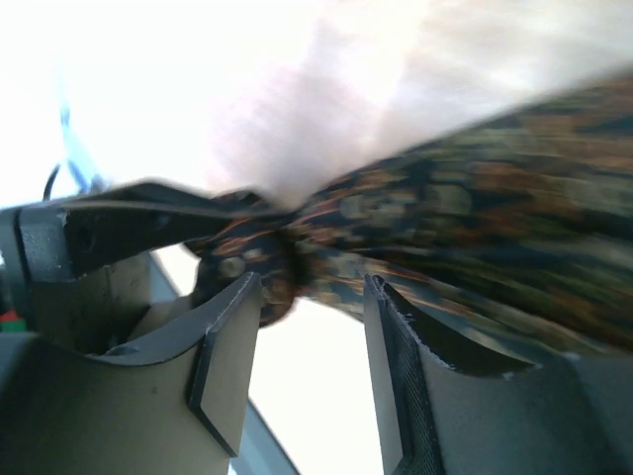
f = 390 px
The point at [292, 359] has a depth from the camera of 0.248 m.
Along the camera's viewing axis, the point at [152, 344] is 0.076 m out.
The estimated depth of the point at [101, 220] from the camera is 0.124 m.
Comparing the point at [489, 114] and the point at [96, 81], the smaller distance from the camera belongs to the point at [489, 114].
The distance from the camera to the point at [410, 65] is 0.140 m.
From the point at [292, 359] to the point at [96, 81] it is 0.414 m.
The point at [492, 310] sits 0.127 m from the camera.
